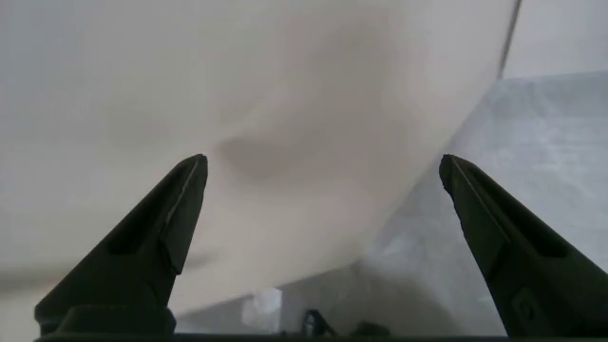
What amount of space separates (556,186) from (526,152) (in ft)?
0.23

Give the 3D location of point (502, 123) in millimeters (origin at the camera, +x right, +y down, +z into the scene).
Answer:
(362, -85, 561)

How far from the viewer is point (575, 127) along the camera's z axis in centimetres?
50.8

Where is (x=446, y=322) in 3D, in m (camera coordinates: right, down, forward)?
(0.251, 0.267, 0.543)

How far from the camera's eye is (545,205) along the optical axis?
508 mm

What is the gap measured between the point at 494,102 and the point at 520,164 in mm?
126

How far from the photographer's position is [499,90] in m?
0.57

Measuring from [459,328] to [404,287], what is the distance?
0.11 m

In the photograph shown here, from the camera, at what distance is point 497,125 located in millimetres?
564

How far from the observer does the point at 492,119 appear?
0.57m

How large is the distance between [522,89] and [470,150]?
5.32 inches

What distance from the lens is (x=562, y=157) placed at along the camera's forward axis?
1.671 feet

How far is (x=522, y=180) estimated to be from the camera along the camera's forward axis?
53.0cm

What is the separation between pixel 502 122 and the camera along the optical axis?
56.1cm

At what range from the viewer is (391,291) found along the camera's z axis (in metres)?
0.60

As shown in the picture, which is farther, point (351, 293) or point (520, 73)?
point (351, 293)

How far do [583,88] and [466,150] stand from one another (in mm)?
197

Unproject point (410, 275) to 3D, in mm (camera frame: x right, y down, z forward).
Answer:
(205, 198, 588)

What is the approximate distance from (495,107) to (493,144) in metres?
0.07
